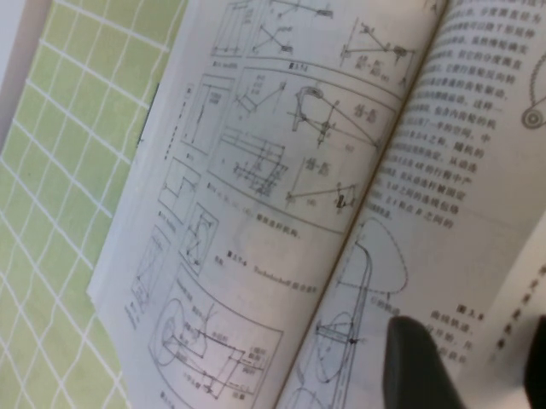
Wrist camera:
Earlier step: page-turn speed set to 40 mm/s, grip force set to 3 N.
Camera-wise, the surface at (539, 392) or the surface at (343, 377), which is closer?
the surface at (539, 392)
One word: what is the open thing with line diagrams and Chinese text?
book
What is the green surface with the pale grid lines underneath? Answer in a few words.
under the open book
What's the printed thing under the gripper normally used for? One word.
reading
What depth does the camera see the spot at (495, 315) at?
155 mm
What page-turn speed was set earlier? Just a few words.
40 mm/s
Need the closer of the surface at (405, 287) and the surface at (258, 279) to the camera.
the surface at (405, 287)
